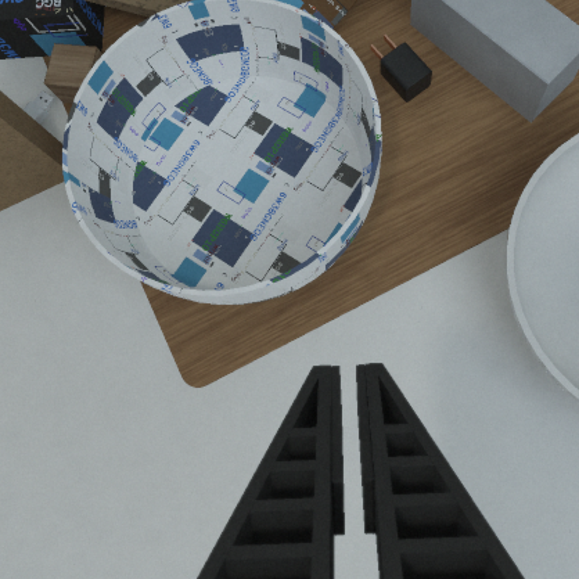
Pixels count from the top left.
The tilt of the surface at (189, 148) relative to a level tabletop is 0°.
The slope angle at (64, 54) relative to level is 0°.
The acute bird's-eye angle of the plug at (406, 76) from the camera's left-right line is 54°.
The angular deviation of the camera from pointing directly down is 14°.
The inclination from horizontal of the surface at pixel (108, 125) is 83°.
